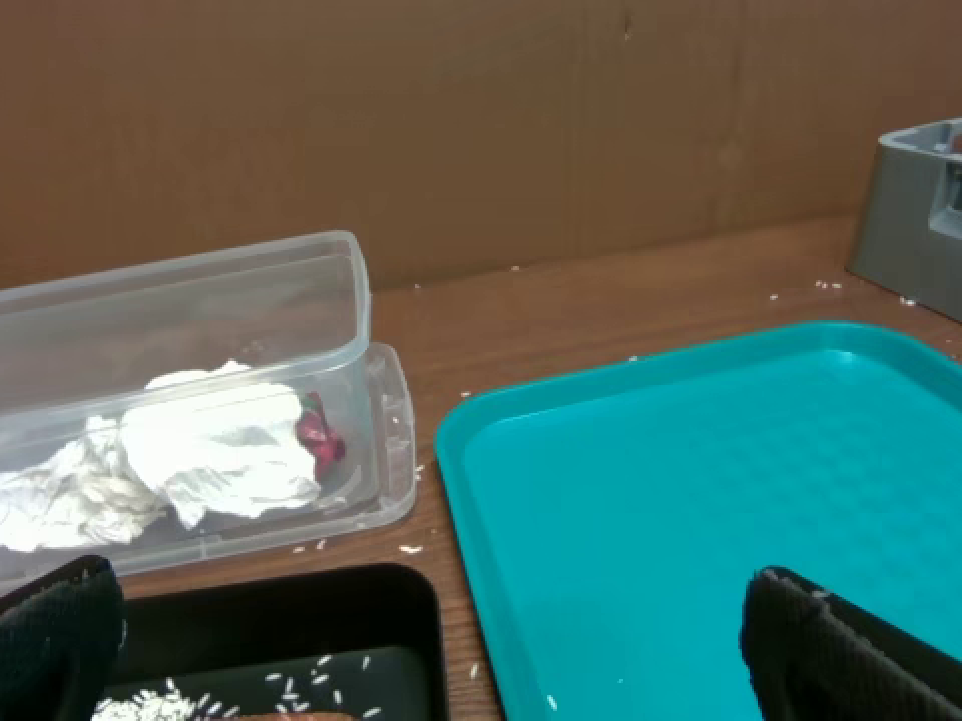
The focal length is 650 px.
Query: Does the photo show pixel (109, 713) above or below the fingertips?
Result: Below.
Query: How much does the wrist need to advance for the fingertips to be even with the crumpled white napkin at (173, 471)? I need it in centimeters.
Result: 20.7
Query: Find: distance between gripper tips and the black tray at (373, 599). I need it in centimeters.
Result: 18.7
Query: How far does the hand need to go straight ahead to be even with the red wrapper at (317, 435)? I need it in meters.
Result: 0.215
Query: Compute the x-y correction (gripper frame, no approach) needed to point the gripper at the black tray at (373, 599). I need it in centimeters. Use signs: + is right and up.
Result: [-2.5, -13.4]
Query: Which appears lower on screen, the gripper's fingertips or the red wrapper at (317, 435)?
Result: The gripper's fingertips.
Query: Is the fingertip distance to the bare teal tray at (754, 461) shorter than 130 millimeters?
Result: Nope.
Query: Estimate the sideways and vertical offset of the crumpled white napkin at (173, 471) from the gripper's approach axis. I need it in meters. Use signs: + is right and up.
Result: [-0.136, -0.127]
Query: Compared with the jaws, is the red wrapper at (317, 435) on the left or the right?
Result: left
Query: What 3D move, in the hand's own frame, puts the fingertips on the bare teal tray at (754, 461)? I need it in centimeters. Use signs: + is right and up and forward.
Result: [17.1, -12.8, 21.8]
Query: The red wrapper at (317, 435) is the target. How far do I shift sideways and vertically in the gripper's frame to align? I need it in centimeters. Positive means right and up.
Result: [-6.1, -11.0]
